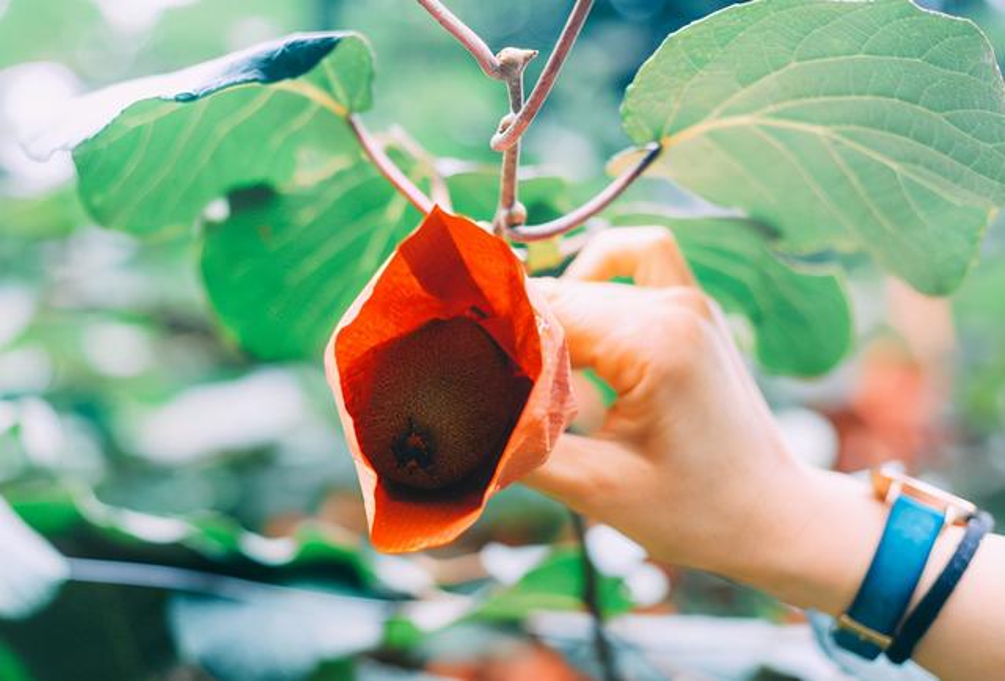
Q: What's the depth of the watch in this frame? Tell me briefly.
A: Roughly 0.565 metres from the viewpoint.
Q: Give me the depth of the orange paper wrapper. Tell me briefly.
A: 0.486 metres, roughly.
Q: Assess if the point at (237, 556) is at a larger distance from the camera than the point at (906, 581).
A: Yes
